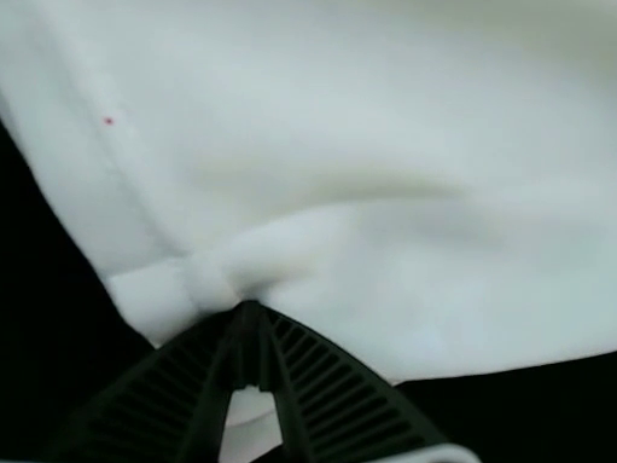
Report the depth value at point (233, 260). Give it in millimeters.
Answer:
about 148 millimeters
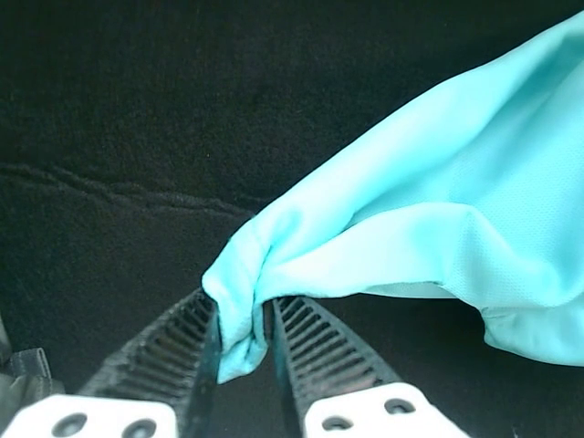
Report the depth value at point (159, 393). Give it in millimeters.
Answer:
about 83 millimeters
